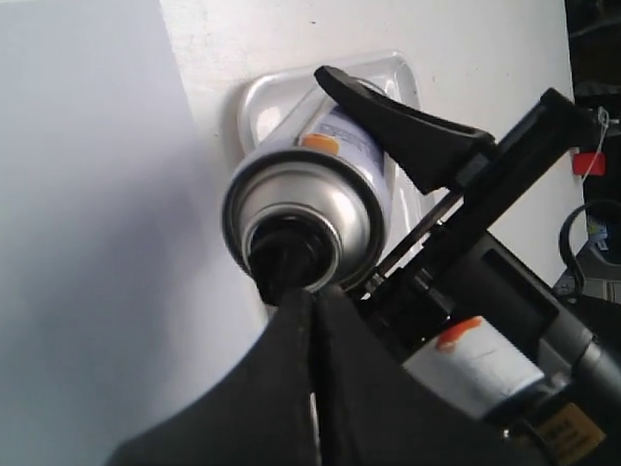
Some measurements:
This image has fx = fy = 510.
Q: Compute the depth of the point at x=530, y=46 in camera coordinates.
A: 63.0 centimetres
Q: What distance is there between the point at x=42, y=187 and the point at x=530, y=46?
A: 59.6 centimetres
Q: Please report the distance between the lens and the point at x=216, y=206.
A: 29.6 centimetres
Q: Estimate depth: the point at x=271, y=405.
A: 7.0 centimetres
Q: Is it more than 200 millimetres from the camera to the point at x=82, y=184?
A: yes
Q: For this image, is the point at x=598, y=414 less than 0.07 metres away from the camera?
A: no
